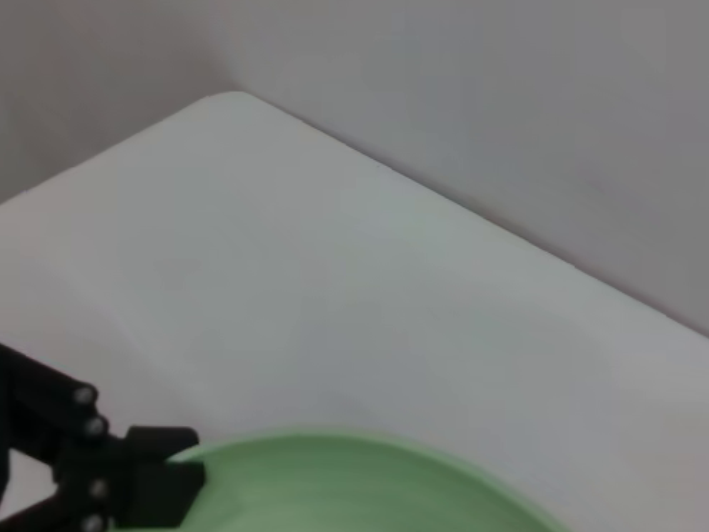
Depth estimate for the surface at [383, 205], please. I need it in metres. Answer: 0.576 m
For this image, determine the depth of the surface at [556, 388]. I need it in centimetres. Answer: 44.2 cm
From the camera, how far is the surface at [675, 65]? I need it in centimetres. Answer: 37.5 cm
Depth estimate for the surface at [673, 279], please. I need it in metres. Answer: 0.456 m
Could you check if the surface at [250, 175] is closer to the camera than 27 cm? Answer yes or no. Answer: no
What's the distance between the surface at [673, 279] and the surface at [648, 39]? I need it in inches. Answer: 5.5 in
